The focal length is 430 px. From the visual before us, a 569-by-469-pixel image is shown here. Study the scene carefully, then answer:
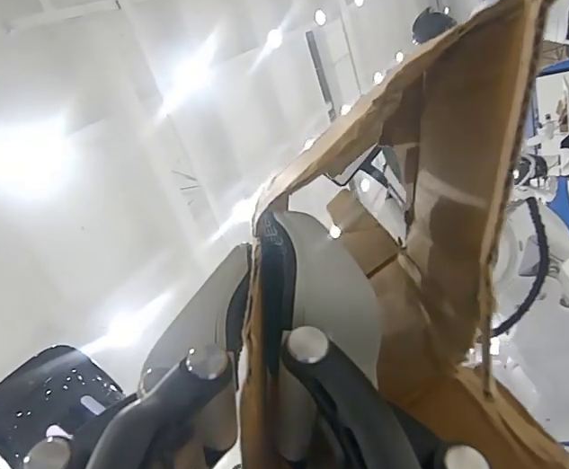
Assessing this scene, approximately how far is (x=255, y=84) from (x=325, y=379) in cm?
573.4

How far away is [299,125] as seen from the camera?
19.932 ft

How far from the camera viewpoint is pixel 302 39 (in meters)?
6.254

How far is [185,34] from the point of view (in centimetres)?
481.8

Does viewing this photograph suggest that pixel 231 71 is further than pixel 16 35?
Yes

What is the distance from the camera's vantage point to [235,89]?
5.253 metres

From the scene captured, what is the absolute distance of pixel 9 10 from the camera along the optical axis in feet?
11.578

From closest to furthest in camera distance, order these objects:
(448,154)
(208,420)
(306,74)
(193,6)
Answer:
(208,420) < (448,154) < (193,6) < (306,74)

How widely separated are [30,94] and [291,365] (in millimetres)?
4344

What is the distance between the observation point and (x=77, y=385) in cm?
50.3

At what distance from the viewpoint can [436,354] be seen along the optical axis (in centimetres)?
14.5

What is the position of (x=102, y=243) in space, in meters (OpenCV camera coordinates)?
(-1.664, 0.070, 3.947)

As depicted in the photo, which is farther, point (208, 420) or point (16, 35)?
point (16, 35)

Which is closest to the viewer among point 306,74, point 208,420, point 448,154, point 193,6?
point 208,420

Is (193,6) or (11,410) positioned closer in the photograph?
(11,410)

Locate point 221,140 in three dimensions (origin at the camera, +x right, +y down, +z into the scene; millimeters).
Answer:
(-667, -1110, 5022)

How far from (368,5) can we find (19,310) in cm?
693.4

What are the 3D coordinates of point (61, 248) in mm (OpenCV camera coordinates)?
(-1946, 115, 3683)

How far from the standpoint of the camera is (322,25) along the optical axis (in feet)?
21.436

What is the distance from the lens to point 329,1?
6.663m

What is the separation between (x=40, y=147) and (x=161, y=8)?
2.147 m

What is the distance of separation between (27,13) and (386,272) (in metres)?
4.638

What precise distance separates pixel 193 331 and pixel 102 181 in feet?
13.979
